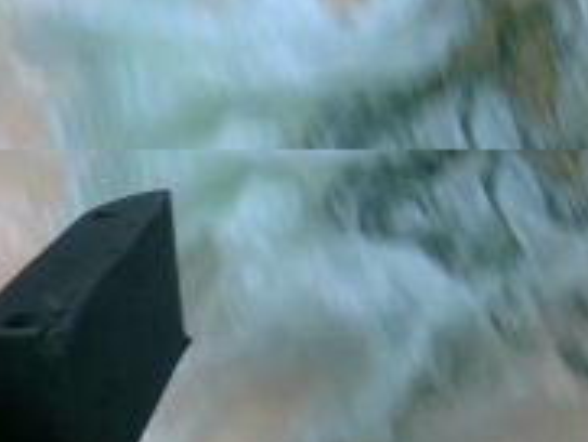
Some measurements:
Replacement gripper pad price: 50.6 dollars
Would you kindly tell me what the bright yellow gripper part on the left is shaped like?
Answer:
It's not yellow; it's black and blocky.
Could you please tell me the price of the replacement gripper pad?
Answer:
The replacement gripper pad costs 50.6 dollars.
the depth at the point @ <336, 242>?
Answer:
216 mm
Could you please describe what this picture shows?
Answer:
A dark, angular gripper part stands out at the lower left against a very blurry background of pale blue-green, white and brownish patches, with a horizontal break across the image.
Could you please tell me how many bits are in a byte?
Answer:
Eight bits.
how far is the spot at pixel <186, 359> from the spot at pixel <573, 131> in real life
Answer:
143 mm
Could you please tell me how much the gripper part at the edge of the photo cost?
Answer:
Sorry, the photo can't tell me its price.
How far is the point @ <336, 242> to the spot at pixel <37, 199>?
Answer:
99 mm
